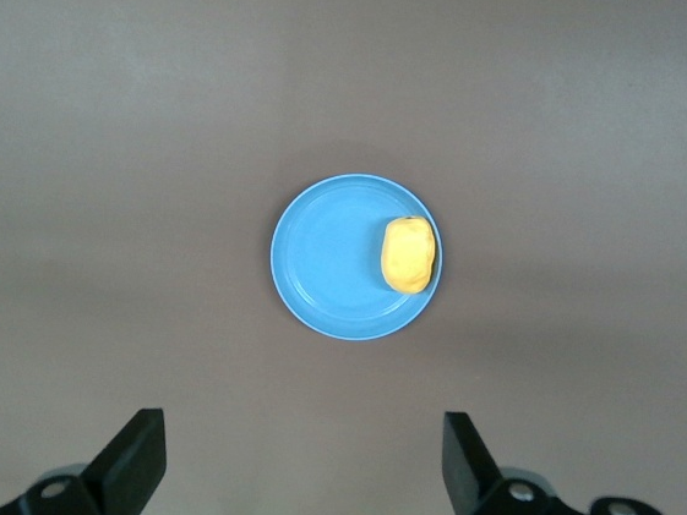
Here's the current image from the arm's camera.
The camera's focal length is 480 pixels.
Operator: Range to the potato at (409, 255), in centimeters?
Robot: 52.6 cm.
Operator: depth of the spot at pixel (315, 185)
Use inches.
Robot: 21.2 in.
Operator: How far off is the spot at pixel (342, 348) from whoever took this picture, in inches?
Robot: 23.7 in.
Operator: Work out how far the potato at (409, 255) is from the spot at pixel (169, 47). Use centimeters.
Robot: 35.7 cm.
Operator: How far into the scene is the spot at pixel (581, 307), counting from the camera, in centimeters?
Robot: 58.5 cm.
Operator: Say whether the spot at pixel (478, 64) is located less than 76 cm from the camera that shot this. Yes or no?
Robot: Yes.
